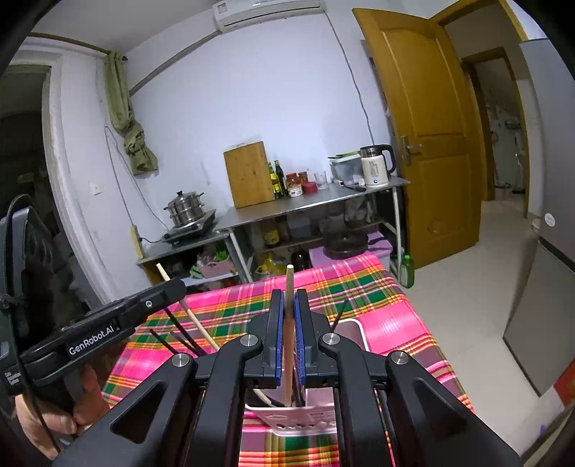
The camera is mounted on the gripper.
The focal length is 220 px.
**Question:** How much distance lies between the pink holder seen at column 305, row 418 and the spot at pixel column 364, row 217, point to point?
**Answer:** 148.8 centimetres.

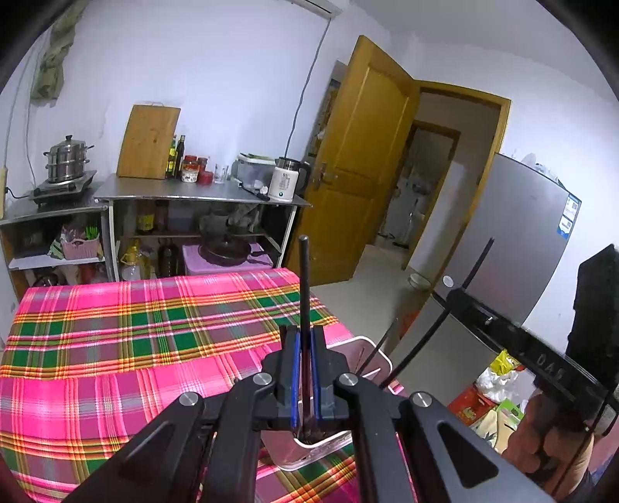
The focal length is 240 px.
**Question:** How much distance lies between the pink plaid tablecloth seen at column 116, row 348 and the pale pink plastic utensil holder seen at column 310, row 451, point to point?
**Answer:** 34.0 centimetres.

